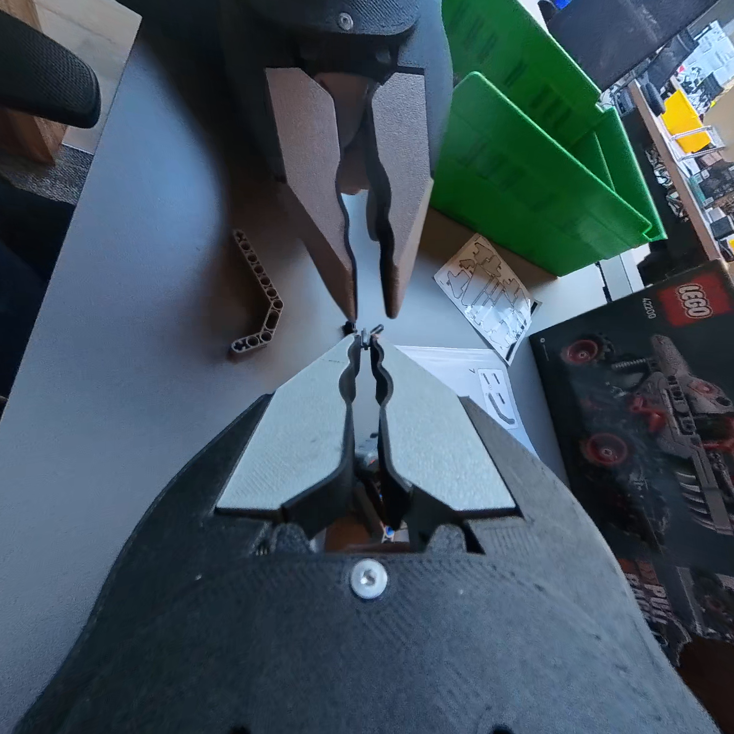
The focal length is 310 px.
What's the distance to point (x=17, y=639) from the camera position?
approx. 10.6 centimetres
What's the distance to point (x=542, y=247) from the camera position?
approx. 35.1 centimetres
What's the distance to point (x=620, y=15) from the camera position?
approx. 106.0 centimetres
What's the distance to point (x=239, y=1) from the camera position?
approx. 11.5 centimetres
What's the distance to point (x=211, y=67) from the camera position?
approx. 22.5 centimetres
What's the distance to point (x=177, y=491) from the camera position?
approx. 6.7 centimetres
